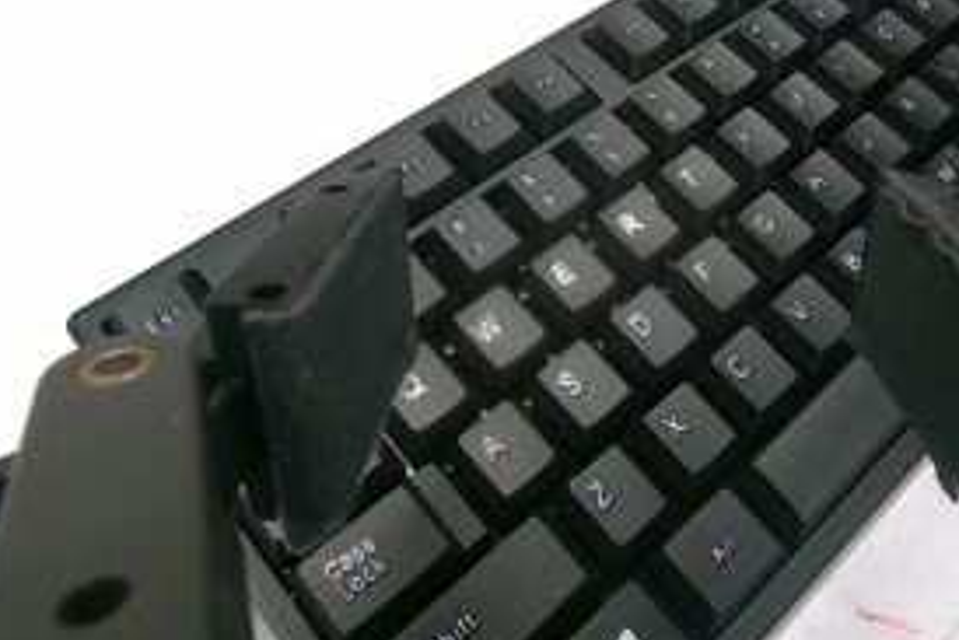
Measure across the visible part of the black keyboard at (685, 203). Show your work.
True size ~ 13.3 cm
Endpoints: (579, 21), (869, 516)
Size in the image = sqrt((869 - 579)**2 + (516 - 21)**2) = 574 px
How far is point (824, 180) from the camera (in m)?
0.174
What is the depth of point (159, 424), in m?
0.066
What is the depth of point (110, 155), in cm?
17.7
